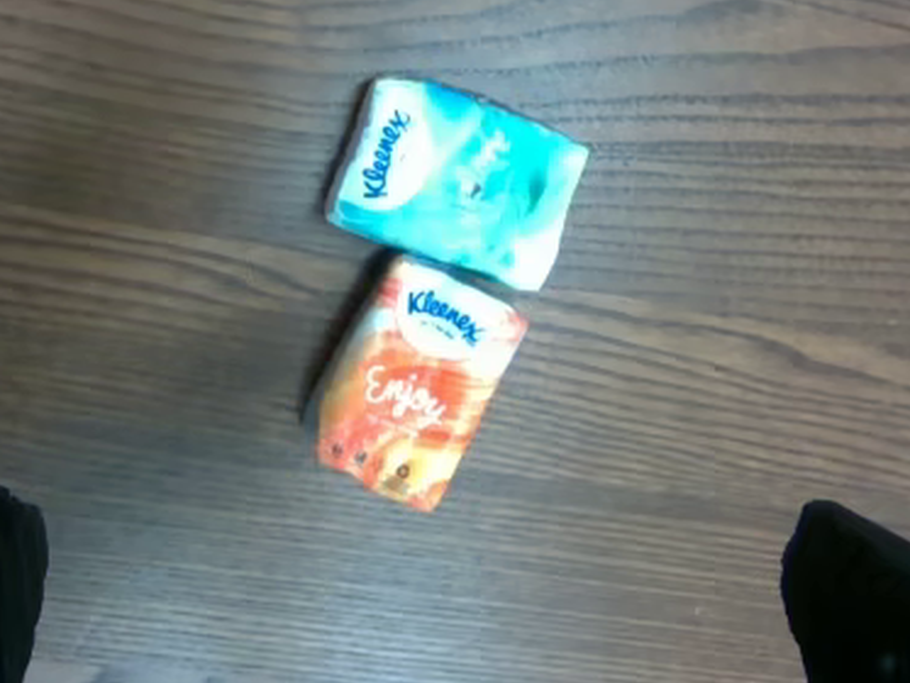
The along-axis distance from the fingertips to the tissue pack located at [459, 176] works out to 6.7 inches.
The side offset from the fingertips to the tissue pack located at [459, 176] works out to 0.7 inches to the right.
